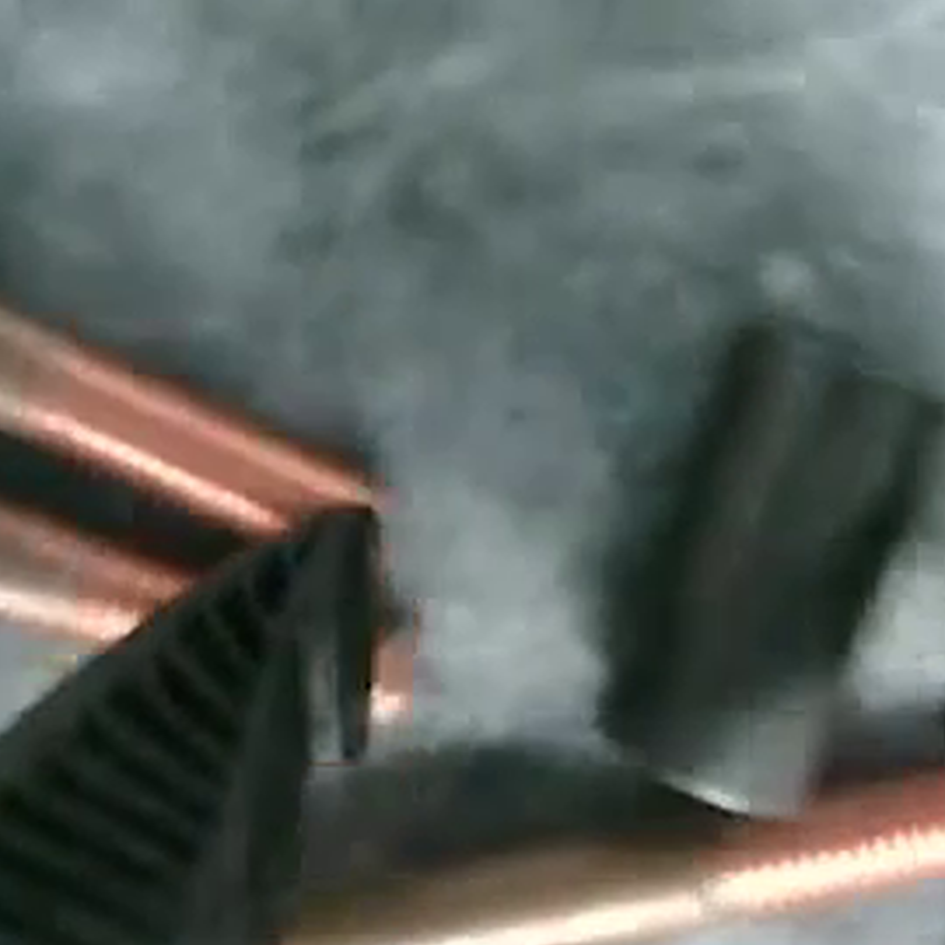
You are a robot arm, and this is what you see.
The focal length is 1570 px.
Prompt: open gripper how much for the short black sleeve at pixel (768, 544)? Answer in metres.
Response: 0.017m.

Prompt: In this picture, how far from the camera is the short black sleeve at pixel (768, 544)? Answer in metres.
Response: 0.108m.

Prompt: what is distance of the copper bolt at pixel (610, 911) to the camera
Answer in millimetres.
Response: 114mm.

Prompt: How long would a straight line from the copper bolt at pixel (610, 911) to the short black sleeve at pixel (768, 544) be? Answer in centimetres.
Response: 3.0cm.

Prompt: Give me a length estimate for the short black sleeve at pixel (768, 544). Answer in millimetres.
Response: 33mm.

